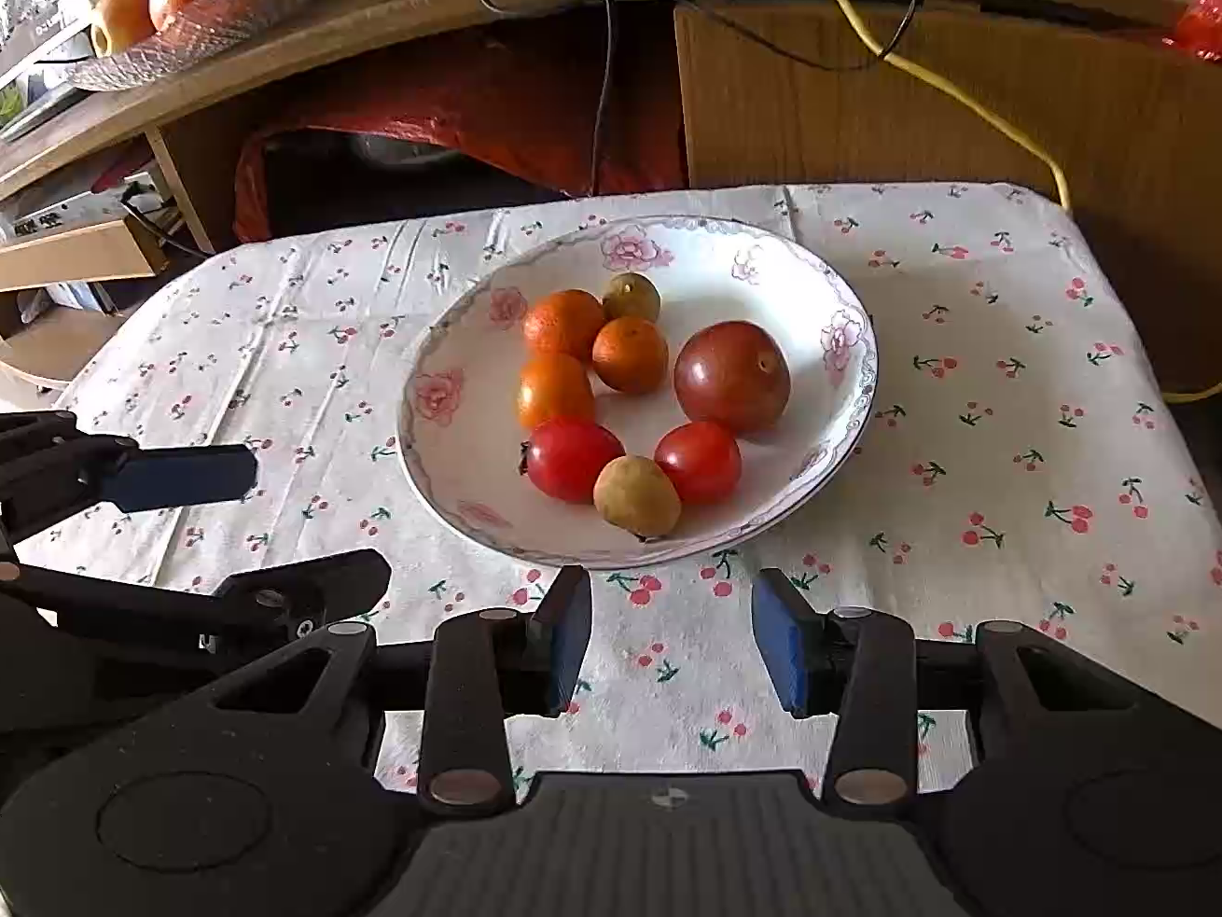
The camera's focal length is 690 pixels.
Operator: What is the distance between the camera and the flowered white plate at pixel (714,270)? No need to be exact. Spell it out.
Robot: thirty-one centimetres
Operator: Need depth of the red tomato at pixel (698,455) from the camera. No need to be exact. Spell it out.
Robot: twenty-two centimetres
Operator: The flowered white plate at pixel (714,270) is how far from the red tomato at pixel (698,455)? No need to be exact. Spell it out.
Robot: twelve centimetres
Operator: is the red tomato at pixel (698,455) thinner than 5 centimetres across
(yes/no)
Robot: yes
